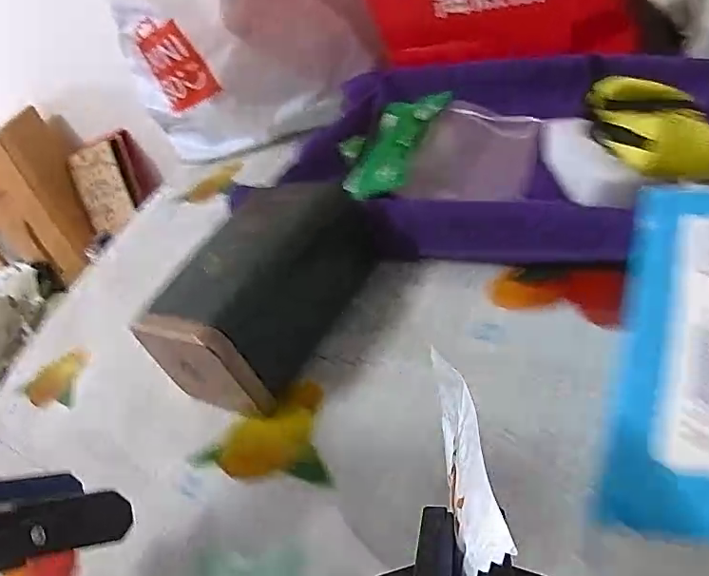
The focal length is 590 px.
> Need to know the nearer one: the surface at <131, 565> or the surface at <544, 122>.
1: the surface at <544, 122> 2: the surface at <131, 565>
2
> Report the depth value at the surface at <258, 563>.
1: 0.358 m 2: 0.233 m
2
> If I'm looking through this camera, how far away is the surface at <127, 190>?
1: 0.937 m 2: 1.347 m
1
> What distance separates the surface at <258, 563> from the surface at <131, 565>?
1: 0.081 m 2: 0.039 m
1
> Compared with the surface at <571, 549>, is the surface at <121, 286> closer to the camera?
1: No 2: Yes
1
> What is the distance between the surface at <121, 286> and the surface at <544, 122>, measured point to point?
1: 0.375 m 2: 0.047 m 3: 0.188 m 4: 0.094 m
1
